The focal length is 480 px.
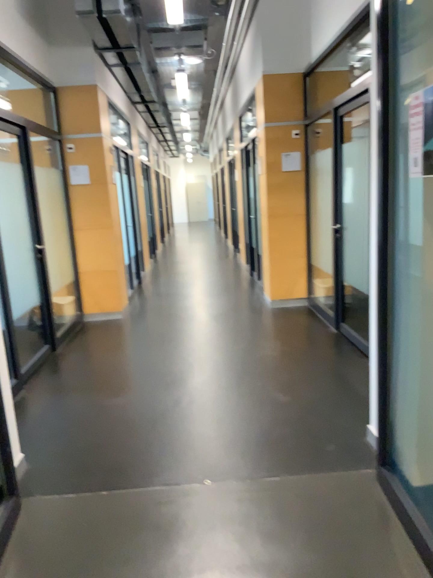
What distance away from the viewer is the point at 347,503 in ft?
7.14

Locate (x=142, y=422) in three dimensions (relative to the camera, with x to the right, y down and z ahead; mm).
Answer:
(-476, 851, 3062)

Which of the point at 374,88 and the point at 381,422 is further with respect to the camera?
the point at 381,422

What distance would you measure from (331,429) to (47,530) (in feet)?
5.27

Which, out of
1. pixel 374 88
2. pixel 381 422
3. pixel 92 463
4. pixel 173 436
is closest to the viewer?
pixel 374 88

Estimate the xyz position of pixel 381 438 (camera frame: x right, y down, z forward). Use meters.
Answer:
(0.80, 0.74, 2.38)

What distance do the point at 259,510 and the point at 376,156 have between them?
5.51 feet

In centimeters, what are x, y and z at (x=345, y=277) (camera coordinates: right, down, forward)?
(116, -9, 440)

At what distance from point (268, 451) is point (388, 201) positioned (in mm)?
1451

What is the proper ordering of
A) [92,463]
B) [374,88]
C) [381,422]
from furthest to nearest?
[92,463]
[381,422]
[374,88]

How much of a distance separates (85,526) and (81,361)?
7.54 ft

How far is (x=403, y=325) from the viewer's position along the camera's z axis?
2.15 metres

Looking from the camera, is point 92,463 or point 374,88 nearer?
point 374,88

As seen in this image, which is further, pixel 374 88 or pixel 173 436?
pixel 173 436

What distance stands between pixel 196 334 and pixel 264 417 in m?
2.01

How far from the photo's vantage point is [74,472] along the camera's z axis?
2.56m

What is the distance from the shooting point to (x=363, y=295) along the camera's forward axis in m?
3.95

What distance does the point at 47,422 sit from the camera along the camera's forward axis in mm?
3137

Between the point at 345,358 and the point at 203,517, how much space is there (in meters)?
2.20

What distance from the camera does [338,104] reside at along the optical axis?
4.02 meters

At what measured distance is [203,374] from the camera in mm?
3818

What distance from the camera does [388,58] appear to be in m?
1.98

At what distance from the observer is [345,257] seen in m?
4.38
